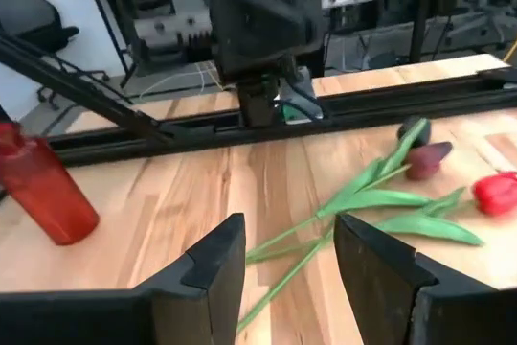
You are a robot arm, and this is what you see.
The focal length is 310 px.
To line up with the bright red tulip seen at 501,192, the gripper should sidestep right.
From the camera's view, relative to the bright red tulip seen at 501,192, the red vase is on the left.
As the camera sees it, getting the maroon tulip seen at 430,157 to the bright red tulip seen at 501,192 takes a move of 41 millimetres right, 33 millimetres down and 43 millimetres back.
